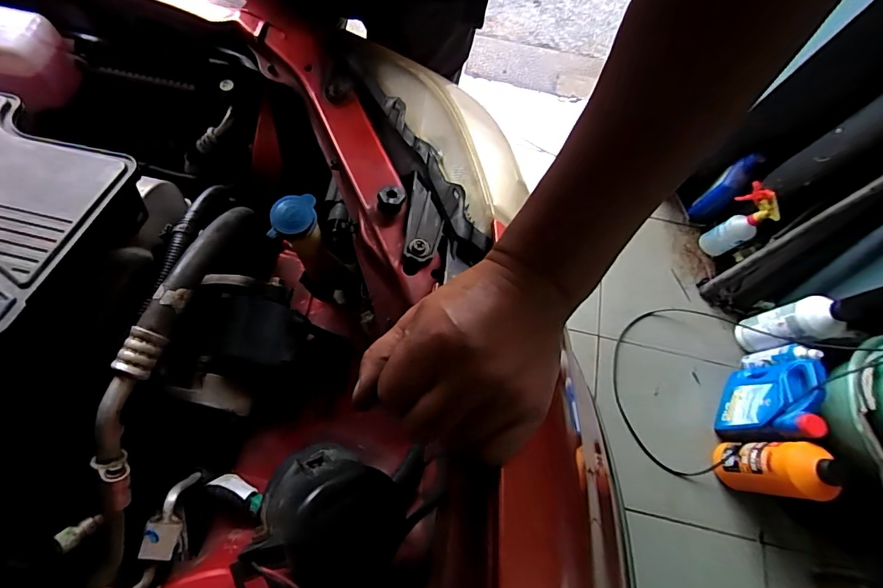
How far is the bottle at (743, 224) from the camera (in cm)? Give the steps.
Endpoints: (703, 253), (774, 192)
Real size ≈ 22.7 cm
Size in pixels = √((774 - 703)² + (253 - 192)²) = 94 px
Focal length ≈ 440 px
Depth = focal length × real size / size in pixels = 440 × 22.7 / 94 = 106.3 cm
